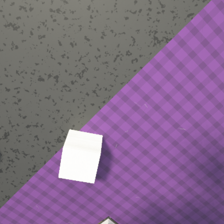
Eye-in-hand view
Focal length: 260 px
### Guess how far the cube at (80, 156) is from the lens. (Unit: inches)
8.3

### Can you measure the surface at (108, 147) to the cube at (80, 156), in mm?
37

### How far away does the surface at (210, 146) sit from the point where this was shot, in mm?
238

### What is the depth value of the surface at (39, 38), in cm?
20.3

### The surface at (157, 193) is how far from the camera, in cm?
26.2

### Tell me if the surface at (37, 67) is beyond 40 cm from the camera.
No.

